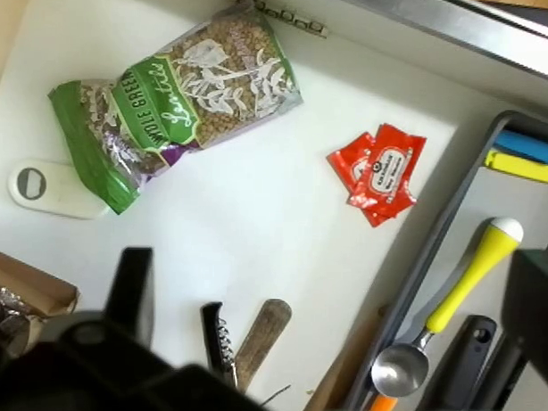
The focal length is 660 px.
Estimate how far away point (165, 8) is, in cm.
59.3
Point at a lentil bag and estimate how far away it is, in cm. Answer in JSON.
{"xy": [211, 86], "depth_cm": 54.8}
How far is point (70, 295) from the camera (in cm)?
63.4
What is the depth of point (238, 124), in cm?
56.6
